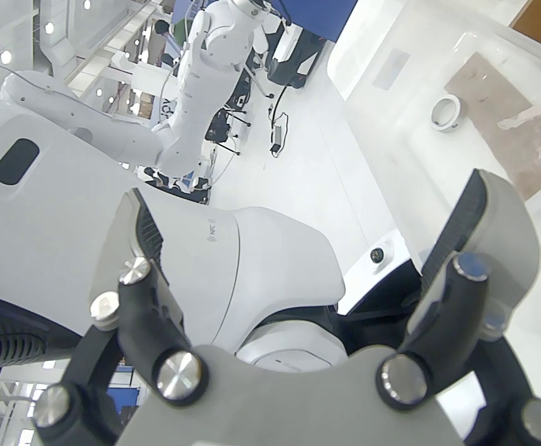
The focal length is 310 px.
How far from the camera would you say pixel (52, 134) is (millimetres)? 356 millimetres
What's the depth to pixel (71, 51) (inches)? 196.4 inches
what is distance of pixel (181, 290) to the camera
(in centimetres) 39.0 centimetres
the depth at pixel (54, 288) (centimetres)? 30.1 centimetres
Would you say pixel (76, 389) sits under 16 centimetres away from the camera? yep
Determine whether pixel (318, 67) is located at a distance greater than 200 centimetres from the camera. yep
